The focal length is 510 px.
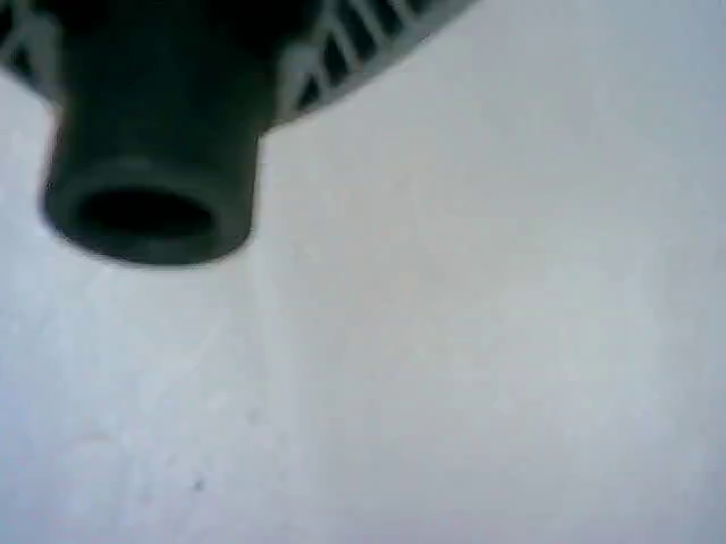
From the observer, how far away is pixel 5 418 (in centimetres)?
26.6

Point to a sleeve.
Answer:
(153, 187)
